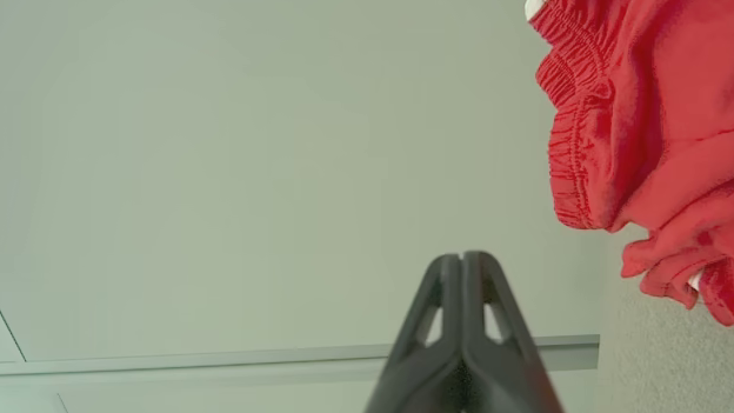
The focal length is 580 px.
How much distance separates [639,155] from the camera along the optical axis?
6.61 inches

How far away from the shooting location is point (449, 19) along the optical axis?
0.44 m

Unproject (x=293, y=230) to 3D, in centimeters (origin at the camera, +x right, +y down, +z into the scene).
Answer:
(-6.6, 2.2, 55.0)

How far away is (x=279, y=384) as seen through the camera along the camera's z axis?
64.1 cm

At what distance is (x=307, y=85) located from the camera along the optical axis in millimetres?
485

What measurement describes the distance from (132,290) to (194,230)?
0.340ft

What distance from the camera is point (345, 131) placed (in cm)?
49.9

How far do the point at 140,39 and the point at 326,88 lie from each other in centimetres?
15.1

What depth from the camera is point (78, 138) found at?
1.763 feet

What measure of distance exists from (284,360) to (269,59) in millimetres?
315

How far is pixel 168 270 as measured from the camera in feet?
1.94

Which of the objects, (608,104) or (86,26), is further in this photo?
(86,26)

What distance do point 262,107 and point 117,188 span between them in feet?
0.54

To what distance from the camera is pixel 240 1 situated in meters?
0.46

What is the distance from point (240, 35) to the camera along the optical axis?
0.47m

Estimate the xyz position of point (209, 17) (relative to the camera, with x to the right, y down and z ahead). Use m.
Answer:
(-0.120, -0.147, 0.472)

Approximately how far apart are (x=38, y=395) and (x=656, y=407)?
684mm

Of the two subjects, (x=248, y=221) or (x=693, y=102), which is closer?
(x=693, y=102)

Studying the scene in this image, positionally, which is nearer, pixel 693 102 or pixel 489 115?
pixel 693 102

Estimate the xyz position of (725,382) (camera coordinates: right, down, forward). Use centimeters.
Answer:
(13.4, 6.6, 20.0)
